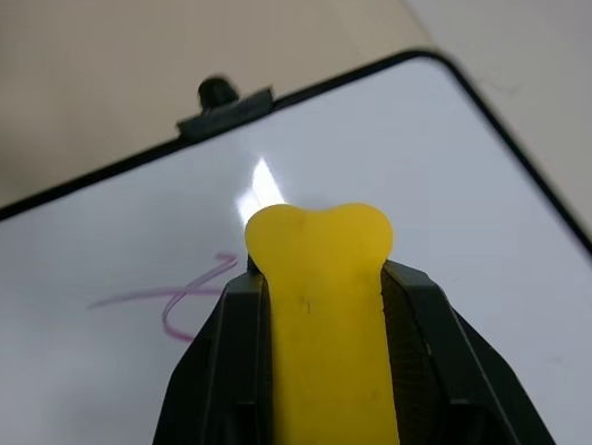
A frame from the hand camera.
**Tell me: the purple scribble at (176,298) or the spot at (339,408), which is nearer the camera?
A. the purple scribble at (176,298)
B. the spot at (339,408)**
B

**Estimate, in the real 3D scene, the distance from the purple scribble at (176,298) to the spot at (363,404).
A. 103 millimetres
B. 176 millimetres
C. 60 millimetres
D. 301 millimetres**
C

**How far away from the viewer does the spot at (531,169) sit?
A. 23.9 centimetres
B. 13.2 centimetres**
B

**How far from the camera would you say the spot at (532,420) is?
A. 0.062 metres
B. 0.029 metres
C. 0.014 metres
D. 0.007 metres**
A

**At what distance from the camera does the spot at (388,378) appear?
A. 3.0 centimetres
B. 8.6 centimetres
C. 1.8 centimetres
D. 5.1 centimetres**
B

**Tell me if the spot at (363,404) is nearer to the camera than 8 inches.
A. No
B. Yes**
B

